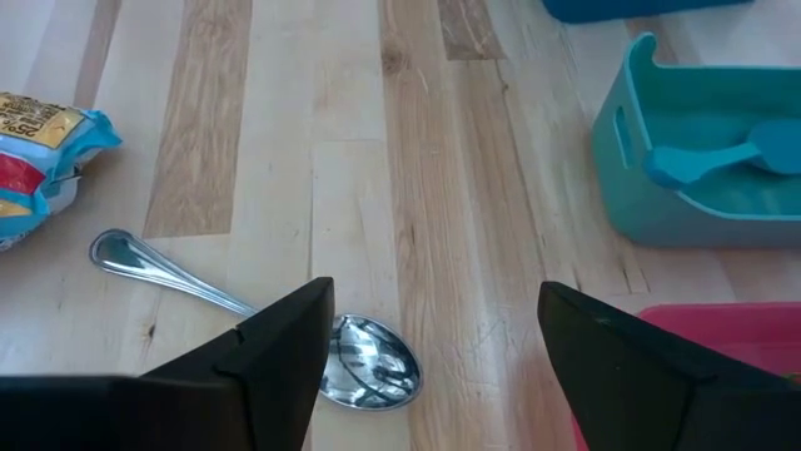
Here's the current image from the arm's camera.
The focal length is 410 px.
Q1. If the camera image is displayed rotated a half-turn, which side, left or right, would the metal spoon seen at [357, 365] be on relative to the teal spoon seen at [714, 155]? Answer in JSON.
A1. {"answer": "right"}

Q2. To tow the teal spoon seen at [714, 155] farther from the metal spoon seen at [357, 365], which way should the robot drag it, right or left? Answer in JSON.
A2. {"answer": "right"}

